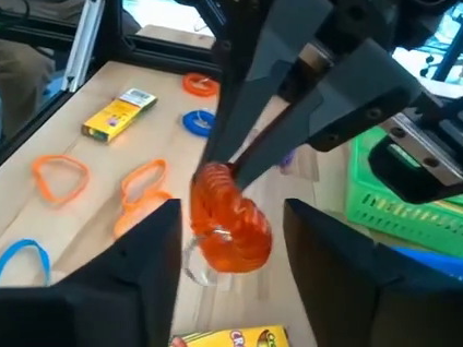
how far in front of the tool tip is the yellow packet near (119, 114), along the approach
around 30.7 centimeters

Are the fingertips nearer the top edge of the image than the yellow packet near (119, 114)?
no

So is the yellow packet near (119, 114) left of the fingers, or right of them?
left

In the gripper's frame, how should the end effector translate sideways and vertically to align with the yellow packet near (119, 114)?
left 11.2 centimeters, then down 5.1 centimeters

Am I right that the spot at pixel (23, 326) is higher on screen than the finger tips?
no

